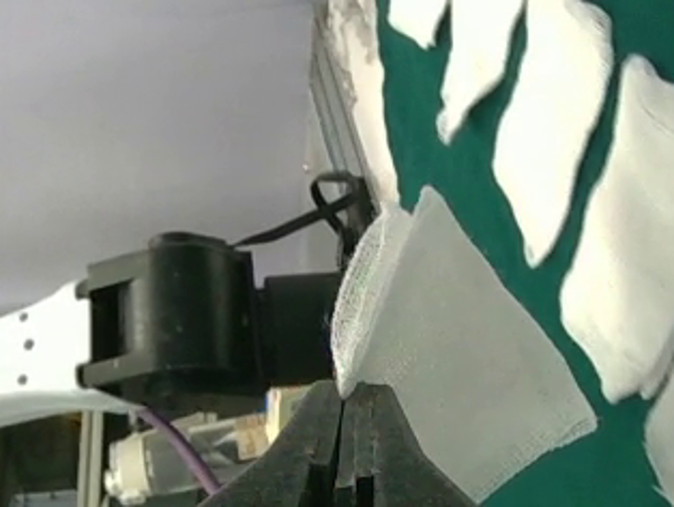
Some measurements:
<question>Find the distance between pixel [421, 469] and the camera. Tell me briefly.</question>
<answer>About 9.8 centimetres.</answer>
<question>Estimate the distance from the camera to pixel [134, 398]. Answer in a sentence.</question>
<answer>I'd say 42.7 centimetres.</answer>
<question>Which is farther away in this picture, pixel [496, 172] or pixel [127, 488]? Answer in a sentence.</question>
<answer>I think pixel [127, 488].</answer>
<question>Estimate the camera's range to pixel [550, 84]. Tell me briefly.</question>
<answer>22.3 centimetres, roughly.</answer>
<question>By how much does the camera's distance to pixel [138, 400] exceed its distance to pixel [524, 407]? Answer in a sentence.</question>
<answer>I'd say 27.0 centimetres.</answer>
